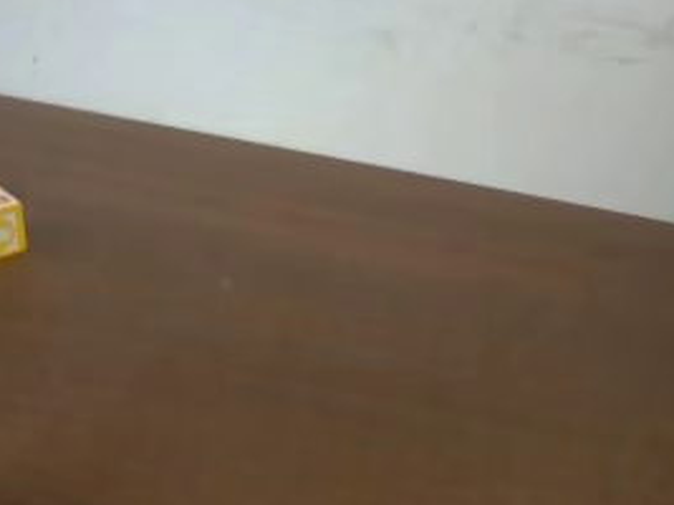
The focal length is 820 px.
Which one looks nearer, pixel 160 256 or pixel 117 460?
pixel 117 460

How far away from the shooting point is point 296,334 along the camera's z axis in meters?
0.43

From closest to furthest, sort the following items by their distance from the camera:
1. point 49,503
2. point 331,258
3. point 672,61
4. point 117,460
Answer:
1. point 49,503
2. point 117,460
3. point 331,258
4. point 672,61

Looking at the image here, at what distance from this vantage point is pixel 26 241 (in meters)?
0.46

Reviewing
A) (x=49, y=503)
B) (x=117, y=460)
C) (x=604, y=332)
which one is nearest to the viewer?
(x=49, y=503)

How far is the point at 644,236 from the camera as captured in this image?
1.912ft

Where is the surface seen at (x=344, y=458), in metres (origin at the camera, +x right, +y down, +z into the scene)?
(0.004, 0.088, 0.351)

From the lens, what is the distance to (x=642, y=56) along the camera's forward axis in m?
0.56

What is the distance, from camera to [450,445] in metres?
0.36

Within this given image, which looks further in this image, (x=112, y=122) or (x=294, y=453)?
(x=112, y=122)

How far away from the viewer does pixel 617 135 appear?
586mm

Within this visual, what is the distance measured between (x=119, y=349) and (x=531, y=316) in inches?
8.92

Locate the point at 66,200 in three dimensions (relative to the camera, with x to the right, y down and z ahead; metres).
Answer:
(-0.167, -0.032, 0.523)

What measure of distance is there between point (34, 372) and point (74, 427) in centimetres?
4.3

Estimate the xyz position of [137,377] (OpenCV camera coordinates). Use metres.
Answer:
(-0.091, 0.058, 0.383)

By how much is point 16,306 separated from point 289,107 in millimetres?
274

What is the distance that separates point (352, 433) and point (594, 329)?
17.6cm

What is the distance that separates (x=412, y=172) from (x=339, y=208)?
9.3cm

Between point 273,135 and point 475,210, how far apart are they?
16.8cm

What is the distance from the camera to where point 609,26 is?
0.55 m

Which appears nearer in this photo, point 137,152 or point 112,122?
point 137,152

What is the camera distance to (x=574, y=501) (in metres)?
0.34

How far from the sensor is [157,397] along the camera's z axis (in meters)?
0.37
